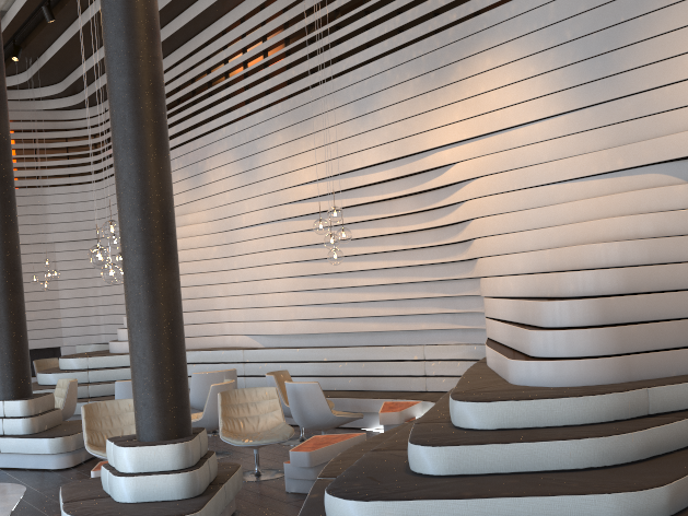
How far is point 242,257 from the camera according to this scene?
12967mm

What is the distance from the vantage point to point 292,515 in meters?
6.91

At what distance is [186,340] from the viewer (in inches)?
535

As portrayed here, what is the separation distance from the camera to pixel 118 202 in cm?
636

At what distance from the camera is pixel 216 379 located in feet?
36.6

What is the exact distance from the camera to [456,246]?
9707 millimetres

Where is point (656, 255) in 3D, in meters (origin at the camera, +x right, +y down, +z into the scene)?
(2.08, -0.01, 6.49)

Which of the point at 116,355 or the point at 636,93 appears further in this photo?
the point at 116,355

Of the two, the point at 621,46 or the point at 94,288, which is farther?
the point at 94,288

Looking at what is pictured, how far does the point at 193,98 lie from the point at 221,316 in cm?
326

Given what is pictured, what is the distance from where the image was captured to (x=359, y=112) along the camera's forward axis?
1036cm

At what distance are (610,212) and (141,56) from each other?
11.6 feet

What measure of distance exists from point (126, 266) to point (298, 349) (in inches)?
229

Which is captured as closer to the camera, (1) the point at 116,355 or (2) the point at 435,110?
(2) the point at 435,110

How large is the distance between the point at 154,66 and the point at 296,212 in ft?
17.7

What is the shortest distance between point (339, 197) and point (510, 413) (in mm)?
5773

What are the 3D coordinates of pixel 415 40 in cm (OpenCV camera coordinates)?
(69, -211, 959)

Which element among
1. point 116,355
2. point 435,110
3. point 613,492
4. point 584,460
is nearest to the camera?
point 613,492

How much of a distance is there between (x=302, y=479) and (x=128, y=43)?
358 centimetres

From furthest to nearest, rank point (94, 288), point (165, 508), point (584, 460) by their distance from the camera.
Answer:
1. point (94, 288)
2. point (165, 508)
3. point (584, 460)

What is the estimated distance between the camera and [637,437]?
5219mm

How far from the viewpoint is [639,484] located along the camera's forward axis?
4.71 meters

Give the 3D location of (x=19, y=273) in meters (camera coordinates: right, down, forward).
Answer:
(-3.44, 0.17, 10.15)
